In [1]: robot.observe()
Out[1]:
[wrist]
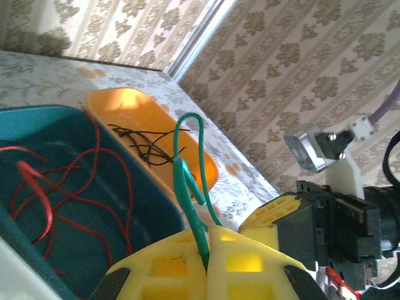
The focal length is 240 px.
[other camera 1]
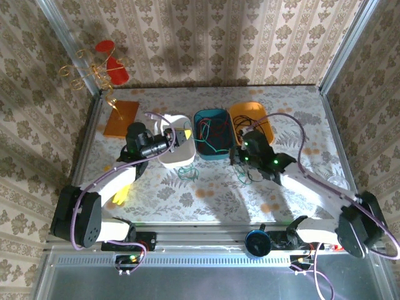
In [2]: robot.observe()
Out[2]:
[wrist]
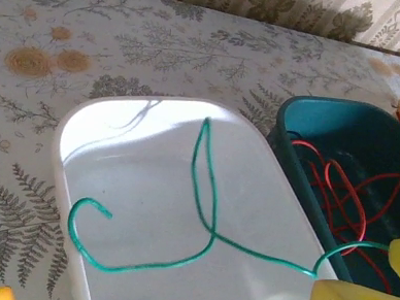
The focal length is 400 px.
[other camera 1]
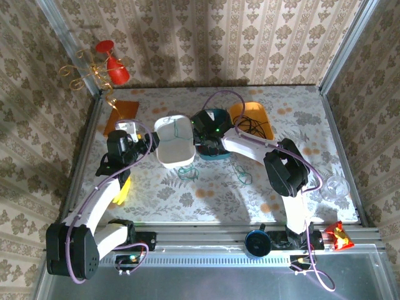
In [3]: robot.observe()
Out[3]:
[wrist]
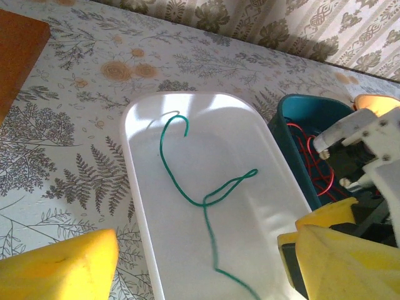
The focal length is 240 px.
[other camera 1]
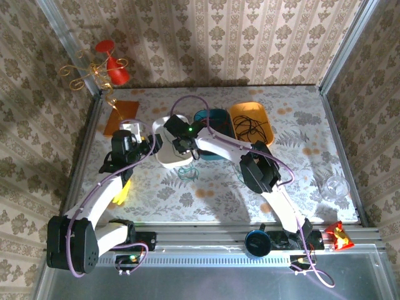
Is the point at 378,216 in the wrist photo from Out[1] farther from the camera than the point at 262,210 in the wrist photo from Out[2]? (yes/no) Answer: no
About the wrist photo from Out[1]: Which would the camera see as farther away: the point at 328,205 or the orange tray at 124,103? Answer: orange tray at 124,103
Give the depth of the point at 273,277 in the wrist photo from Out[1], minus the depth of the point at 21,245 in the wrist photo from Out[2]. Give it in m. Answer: -0.195
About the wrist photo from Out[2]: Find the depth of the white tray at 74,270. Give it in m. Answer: 0.202
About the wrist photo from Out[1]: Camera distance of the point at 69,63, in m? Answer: 0.510
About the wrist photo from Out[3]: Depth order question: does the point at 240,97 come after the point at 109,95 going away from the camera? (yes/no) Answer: yes
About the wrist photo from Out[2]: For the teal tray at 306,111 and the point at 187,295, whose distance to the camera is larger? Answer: teal tray at 306,111
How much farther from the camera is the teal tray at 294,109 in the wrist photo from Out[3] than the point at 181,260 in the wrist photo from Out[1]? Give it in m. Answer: 0.282
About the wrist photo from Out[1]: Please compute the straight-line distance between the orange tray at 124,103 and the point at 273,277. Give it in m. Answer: 0.465
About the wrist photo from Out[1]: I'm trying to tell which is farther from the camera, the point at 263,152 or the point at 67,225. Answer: point at 263,152
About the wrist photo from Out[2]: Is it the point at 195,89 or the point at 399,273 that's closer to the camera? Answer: point at 399,273
